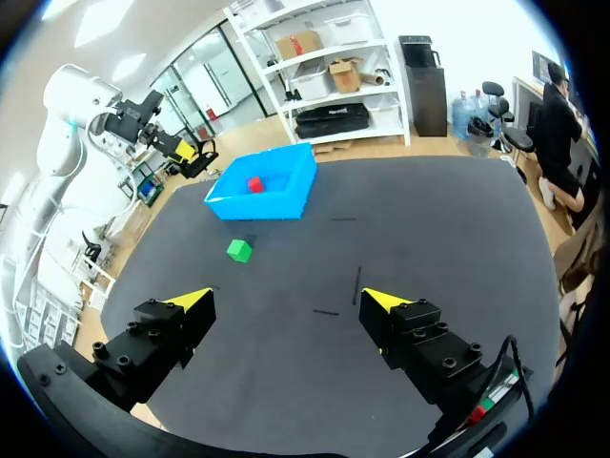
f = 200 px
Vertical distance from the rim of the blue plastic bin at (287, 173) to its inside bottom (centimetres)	7.0 cm
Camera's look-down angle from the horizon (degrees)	46°
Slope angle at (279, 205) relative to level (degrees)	87°
